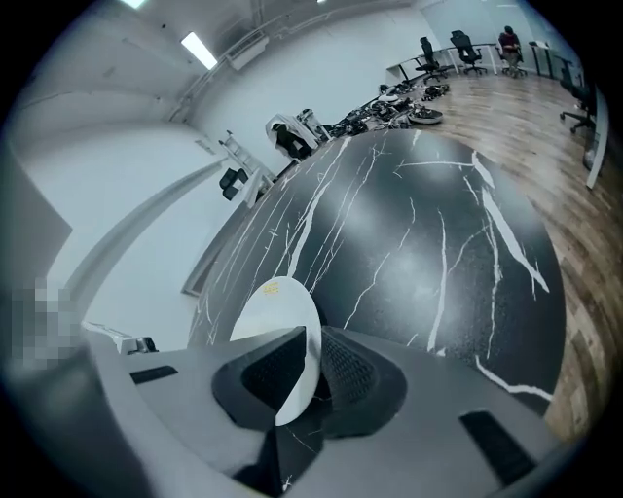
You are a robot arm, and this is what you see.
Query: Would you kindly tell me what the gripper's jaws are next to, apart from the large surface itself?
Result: A pale, round, flat object
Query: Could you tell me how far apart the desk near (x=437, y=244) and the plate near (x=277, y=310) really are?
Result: ~15.9 centimetres
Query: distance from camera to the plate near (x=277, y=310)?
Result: ~14.8 centimetres
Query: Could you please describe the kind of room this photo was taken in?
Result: It is an indoor room with white walls, a wood-look floor and office chairs in the background.
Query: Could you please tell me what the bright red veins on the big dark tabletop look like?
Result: The veins on the dark tabletop are actually white rather than red, and they look like jagged, branching lines.
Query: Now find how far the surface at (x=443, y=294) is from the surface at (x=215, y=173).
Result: ~347.3 centimetres
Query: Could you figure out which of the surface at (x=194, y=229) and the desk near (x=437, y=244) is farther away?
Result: the surface at (x=194, y=229)
